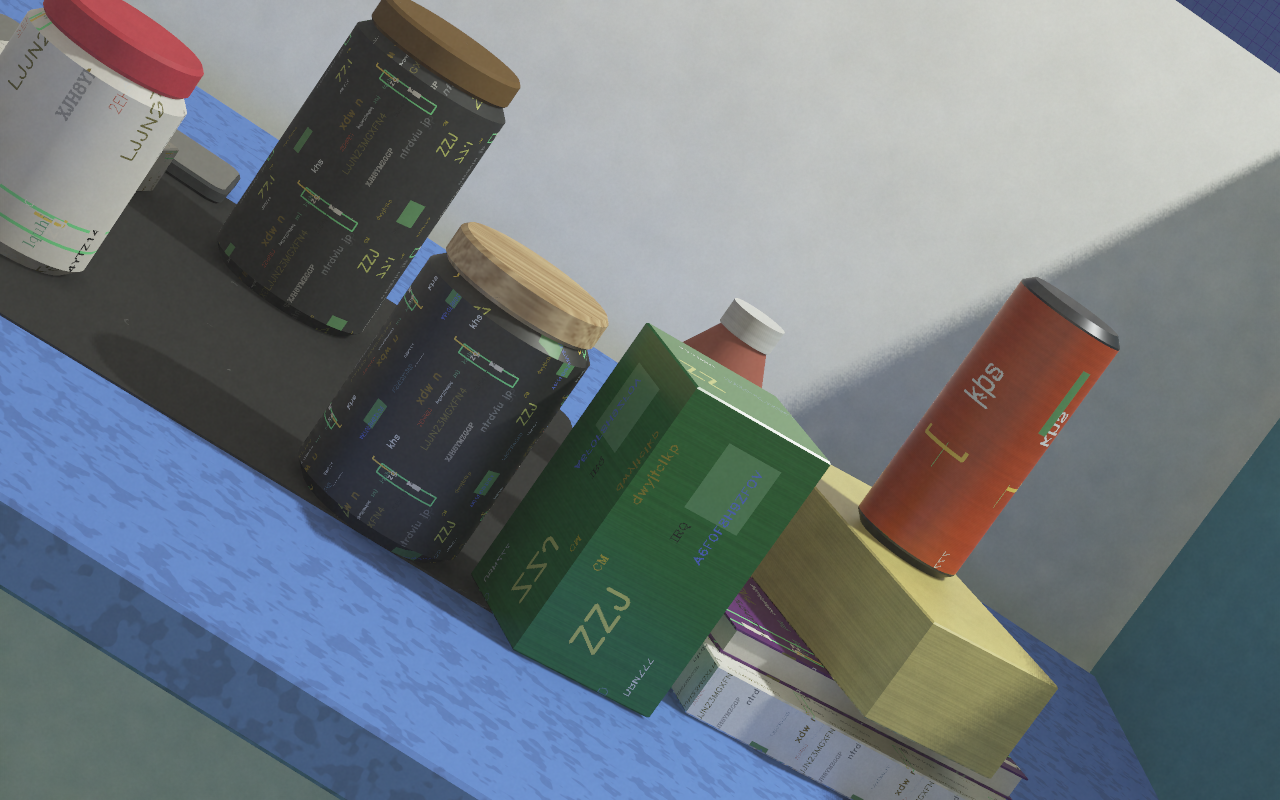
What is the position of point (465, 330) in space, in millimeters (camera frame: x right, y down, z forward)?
(-69, -27, 1303)

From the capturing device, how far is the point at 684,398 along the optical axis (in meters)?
1.29

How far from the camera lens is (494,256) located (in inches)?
51.41

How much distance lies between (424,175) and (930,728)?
0.36 metres

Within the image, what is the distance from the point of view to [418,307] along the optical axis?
131.7 cm

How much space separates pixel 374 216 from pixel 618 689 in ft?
1.05

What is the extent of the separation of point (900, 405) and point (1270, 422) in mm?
228

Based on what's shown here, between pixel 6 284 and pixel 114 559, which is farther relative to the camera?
pixel 6 284

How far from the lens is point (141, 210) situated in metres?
1.57

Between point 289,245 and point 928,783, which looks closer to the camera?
point 928,783

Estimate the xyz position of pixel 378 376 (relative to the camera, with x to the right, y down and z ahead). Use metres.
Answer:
(-0.104, -0.009, 1.320)

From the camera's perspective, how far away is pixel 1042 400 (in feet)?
4.75

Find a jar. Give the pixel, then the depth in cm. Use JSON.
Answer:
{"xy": [452, 395], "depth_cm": 130.7}

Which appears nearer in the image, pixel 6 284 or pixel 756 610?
pixel 6 284

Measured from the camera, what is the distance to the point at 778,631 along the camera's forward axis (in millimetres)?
1441

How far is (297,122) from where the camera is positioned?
1.57m

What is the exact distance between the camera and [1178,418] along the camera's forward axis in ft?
6.65

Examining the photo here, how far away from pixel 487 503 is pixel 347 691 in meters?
0.20
